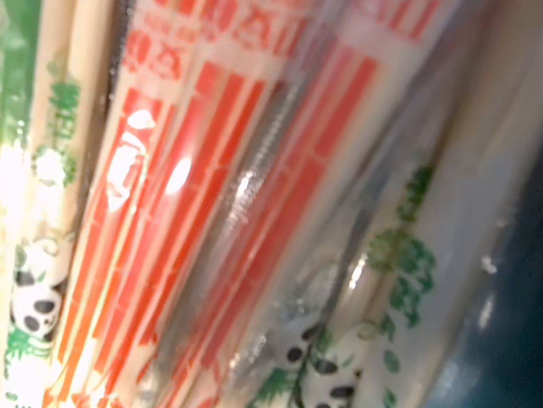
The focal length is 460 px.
camera range to the point at <346, 285> (cm) = 7.8
the point at <122, 93> z-depth (cm) = 6.2
3D dist the point at <138, 246> to the point at <31, 150> (cm) = 2.3
camera range to the point at <31, 150> (cm) = 6.7
